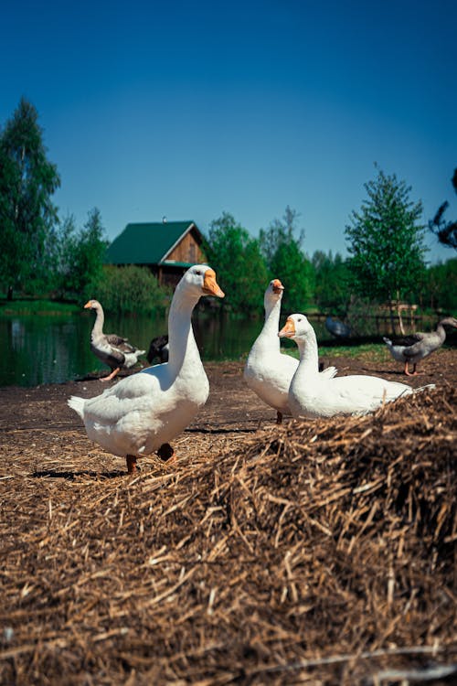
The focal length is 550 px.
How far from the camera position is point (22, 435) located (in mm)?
7418

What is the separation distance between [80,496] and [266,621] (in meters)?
2.32

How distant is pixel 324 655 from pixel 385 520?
937 mm

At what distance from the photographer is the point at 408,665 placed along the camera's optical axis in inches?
86.8

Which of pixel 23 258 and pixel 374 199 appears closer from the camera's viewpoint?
pixel 374 199

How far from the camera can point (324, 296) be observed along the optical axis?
195ft

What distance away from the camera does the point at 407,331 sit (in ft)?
103

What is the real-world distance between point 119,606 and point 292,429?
173cm

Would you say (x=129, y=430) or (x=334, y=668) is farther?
(x=129, y=430)

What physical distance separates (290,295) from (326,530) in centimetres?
5759

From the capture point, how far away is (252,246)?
62.2m

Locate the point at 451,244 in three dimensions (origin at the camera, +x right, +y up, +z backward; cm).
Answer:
(899, 397, -2212)

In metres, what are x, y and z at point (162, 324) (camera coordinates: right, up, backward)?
(-4.66, 1.32, -38.50)

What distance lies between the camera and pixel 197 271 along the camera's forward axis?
4.88m

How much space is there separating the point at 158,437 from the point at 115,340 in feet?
35.5

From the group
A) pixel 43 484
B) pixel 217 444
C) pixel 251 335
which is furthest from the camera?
pixel 251 335

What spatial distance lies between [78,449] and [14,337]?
19811 millimetres

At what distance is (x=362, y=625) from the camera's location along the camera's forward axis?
248cm

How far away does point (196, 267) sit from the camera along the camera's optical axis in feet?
16.2

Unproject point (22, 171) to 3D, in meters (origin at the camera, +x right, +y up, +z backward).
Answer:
(-18.00, 14.97, -47.81)

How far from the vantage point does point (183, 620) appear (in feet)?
8.58

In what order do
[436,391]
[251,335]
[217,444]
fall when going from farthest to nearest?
[251,335]
[217,444]
[436,391]
